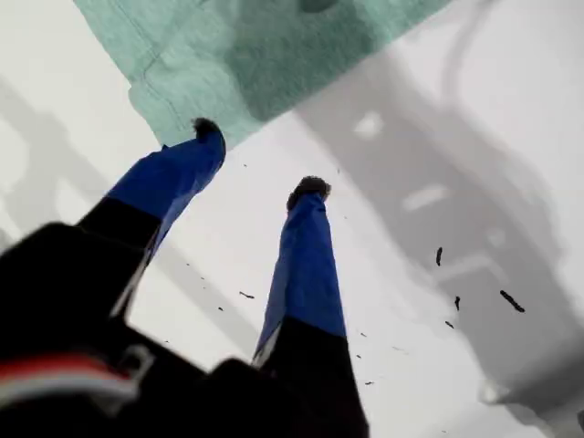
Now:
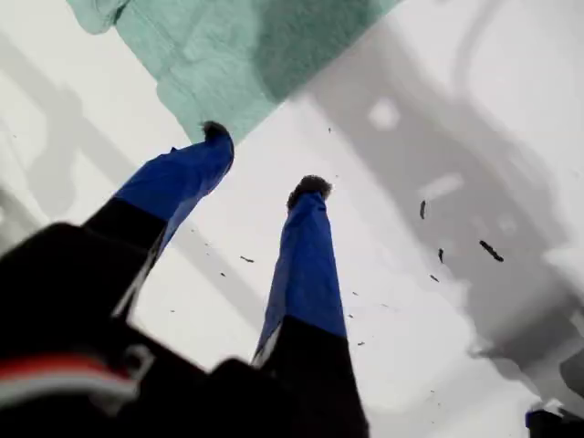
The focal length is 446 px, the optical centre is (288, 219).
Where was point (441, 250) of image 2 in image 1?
[457, 297]
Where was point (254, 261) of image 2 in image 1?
[253, 297]
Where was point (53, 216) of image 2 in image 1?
hidden
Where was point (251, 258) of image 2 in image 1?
[251, 294]
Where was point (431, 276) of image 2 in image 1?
[446, 322]
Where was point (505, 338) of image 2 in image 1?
[520, 383]
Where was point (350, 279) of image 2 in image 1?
[358, 320]
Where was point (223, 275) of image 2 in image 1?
[221, 309]
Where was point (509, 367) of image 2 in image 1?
[525, 412]
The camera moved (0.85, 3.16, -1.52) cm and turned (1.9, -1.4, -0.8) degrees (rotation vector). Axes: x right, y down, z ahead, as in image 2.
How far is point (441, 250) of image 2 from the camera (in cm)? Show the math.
Match in image 1: (457, 297)
Lens distortion: small
Corrected for the turn = (457, 297) rotated by (-1.9, 1.4, 0.8) degrees = (470, 316)
Disparity in y = 316 - 250 = 66 px
Pixels from centre = 316 - 219 = 97 px
Depth = (focal length × move down - pixels from centre × move ahead) / disparity = (446 × 3.16 - 97 × (-1.52)) / 66 = (1409.36 - (-147.44)) / 66 = 1556.8 / 66 = 23.6 cm
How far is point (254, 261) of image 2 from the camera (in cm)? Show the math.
Match in image 1: (253, 297)
Lens distortion: small
Corrected for the turn = (253, 297) rotated by (-1.9, 1.4, 0.8) degrees = (263, 312)
Disparity in y = 312 - 261 = 51 px
Pixels from centre = 312 - 219 = 93 px
Depth = (focal length × move down - pixels from centre × move ahead) / disparity = (446 × 3.16 - 93 × (-1.52)) / 51 = (1409.36 - (-141.36)) / 51 = 1550.72 / 51 = 30.4 cm
